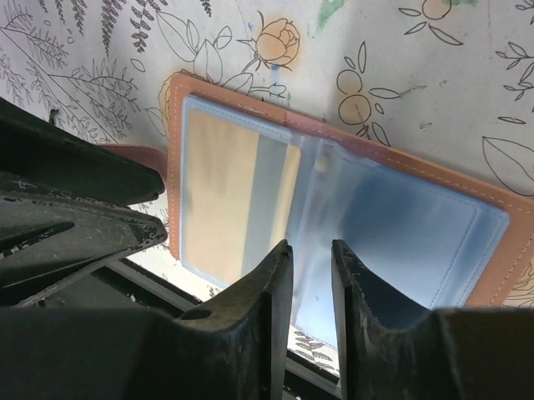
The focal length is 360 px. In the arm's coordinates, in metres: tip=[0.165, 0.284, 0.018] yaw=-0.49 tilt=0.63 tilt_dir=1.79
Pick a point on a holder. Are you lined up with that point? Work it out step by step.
Holder: at (532, 218)
Spot straight below the gripper: (317, 243)
Offset right in the picture ≈ 0.076 m
Offset up in the picture ≈ 0.023 m
Picture right, in the arm's axes = (cos(yaw), sin(yaw)) = (cos(-0.49), sin(-0.49)) = (0.882, -0.471)
Picture up, in the arm's axes = (-sin(yaw), cos(yaw)) = (0.471, 0.882)
Move = offset right × picture right + offset up × picture up = 0.076 × (0.882, -0.471) + 0.023 × (0.471, 0.882) = (0.078, -0.016) m
New position = tip + move = (0.165, 0.284) + (0.078, -0.016) = (0.243, 0.268) m
Distance to move = √(0.078² + (-0.016)²) = 0.080 m
Lined up (within 0.02 m)? 0.080 ≥ 0.02, so no
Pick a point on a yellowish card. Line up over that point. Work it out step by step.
Yellowish card: at (219, 192)
Spot straight below the gripper: (317, 243)
Offset right in the picture ≈ -0.048 m
Offset up in the picture ≈ 0.016 m
Picture right, in the arm's axes = (cos(yaw), sin(yaw)) = (cos(-0.49), sin(-0.49)) = (0.882, -0.471)
Picture up, in the arm's axes = (-sin(yaw), cos(yaw)) = (0.471, 0.882)
Move = offset right × picture right + offset up × picture up = -0.048 × (0.882, -0.471) + 0.016 × (0.471, 0.882) = (-0.035, 0.037) m
New position = tip + move = (0.165, 0.284) + (-0.035, 0.037) = (0.130, 0.321) m
Distance to move = √((-0.035)² + 0.037²) = 0.051 m
Already lined up (within 0.02 m)? 0.051 ≥ 0.02, so no
